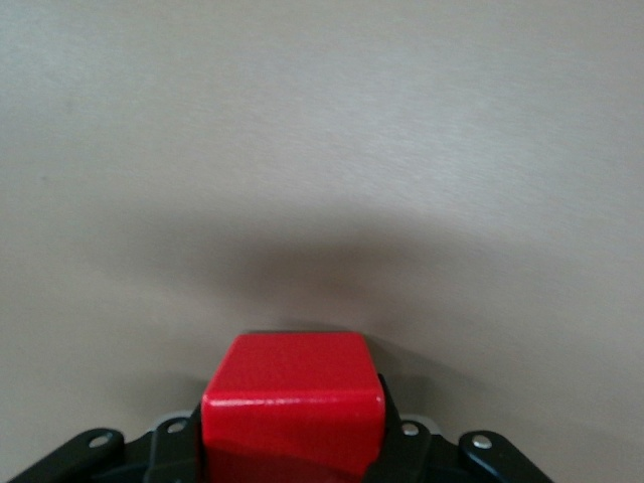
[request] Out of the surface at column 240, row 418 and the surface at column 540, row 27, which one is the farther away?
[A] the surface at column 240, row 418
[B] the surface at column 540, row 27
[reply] [B]
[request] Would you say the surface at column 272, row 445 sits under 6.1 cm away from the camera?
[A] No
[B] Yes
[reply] [A]
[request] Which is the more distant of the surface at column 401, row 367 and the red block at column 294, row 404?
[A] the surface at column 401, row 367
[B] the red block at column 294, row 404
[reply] [A]
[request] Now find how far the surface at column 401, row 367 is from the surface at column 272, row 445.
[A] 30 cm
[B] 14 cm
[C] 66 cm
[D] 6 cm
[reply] [D]
